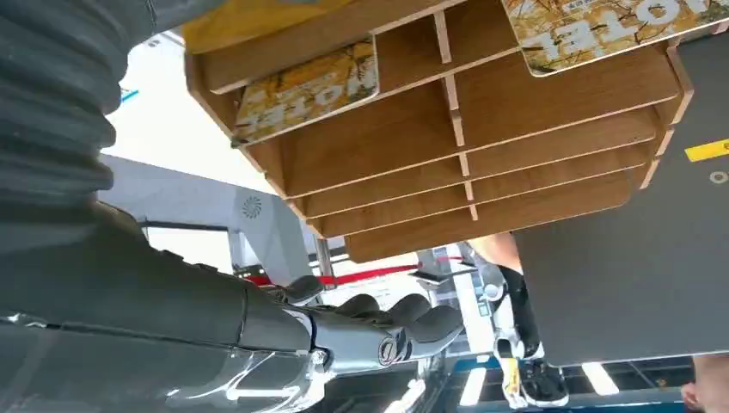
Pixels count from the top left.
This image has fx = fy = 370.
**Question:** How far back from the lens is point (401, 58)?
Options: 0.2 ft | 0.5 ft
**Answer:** 0.5 ft

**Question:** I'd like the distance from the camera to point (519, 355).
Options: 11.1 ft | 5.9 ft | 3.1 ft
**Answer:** 5.9 ft

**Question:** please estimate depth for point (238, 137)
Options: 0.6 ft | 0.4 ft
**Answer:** 0.4 ft

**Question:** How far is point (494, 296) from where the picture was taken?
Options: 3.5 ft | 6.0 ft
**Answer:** 6.0 ft

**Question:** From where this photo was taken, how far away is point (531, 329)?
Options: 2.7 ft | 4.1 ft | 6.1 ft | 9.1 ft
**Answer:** 6.1 ft

